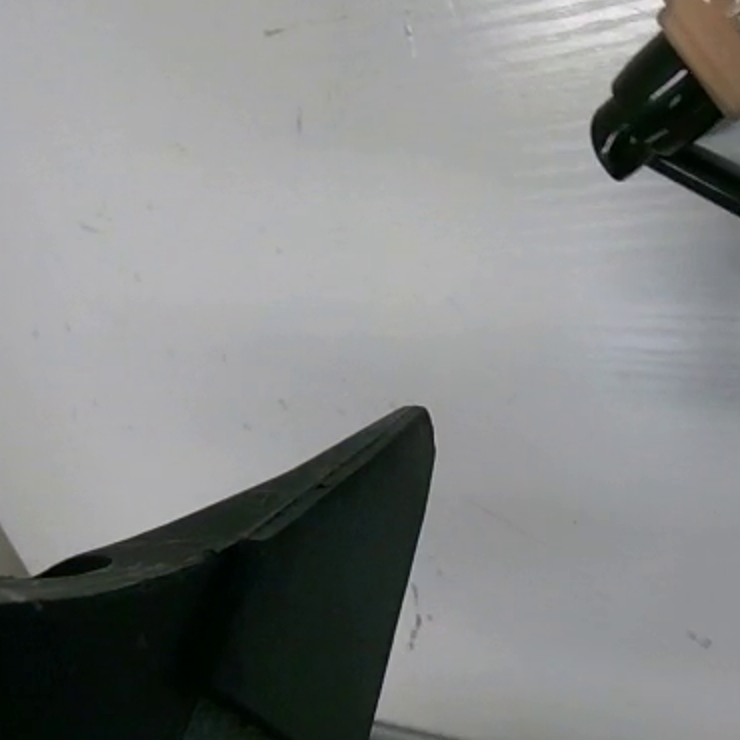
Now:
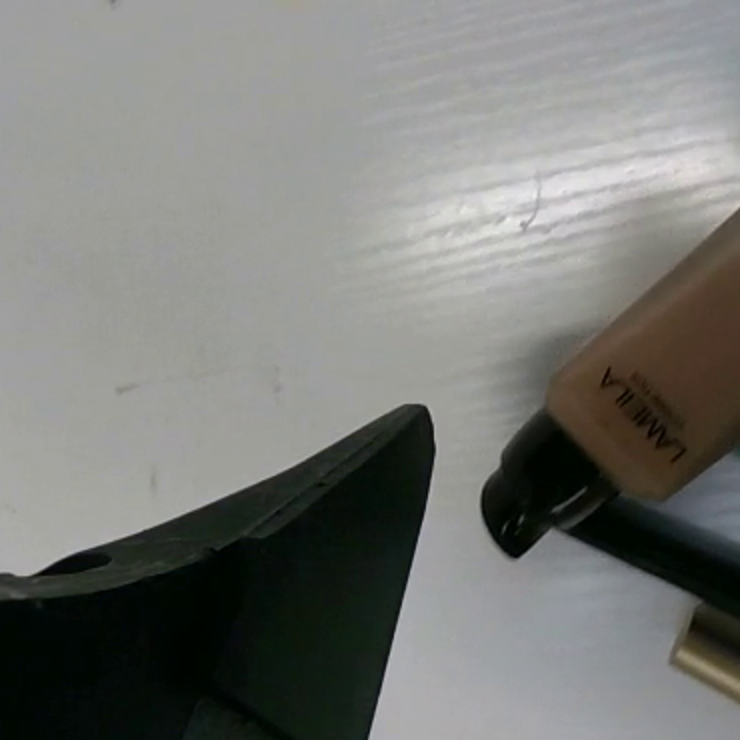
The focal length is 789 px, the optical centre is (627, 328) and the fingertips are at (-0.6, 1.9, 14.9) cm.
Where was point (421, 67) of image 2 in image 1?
out of view
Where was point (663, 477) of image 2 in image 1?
out of view
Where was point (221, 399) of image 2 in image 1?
[357, 43]
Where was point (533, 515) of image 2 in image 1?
[637, 138]
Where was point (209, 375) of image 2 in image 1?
[346, 19]
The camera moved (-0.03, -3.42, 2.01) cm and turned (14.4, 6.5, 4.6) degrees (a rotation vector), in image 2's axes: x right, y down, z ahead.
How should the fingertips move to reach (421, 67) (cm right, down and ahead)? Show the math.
Same point in image 1: out of view, so can't triangulate
Depth by eye ≈ 16.7 cm
Right of the camera = (x − centre x) × depth ÷ focal length = (421 − 627) × 16.7 ÷ 789 = -4.4 cm
Down from the camera = (y − centre y) × depth ÷ focal length = (67 − 328) × 16.7 ÷ 789 = -5.5 cm
From the fingertips = (right, down, depth) − fingertips = (-4.4, -5.5, 16.7) − (-0.6, 1.9, 14.9) = (-3.8, -7.4, 1.8) cm
Between the fingers? no
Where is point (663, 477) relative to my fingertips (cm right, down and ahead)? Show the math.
Same point in image 1: out of view, so can't triangulate
Depth by eye ≈ 14.1 cm
Right of the camera = (x − centre x) × depth ÷ focal length = (663 − 627) × 14.1 ÷ 789 = 0.6 cm
Down from the camera = (y − centre y) × depth ÷ focal length = (477 − 328) × 14.1 ÷ 789 = 2.7 cm
From the fingertips = (right, down, depth) − fingertips = (0.6, 2.7, 14.1) − (-0.6, 1.9, 14.9) = (1.2, 0.8, -0.8) cm
Between the fingers? yes
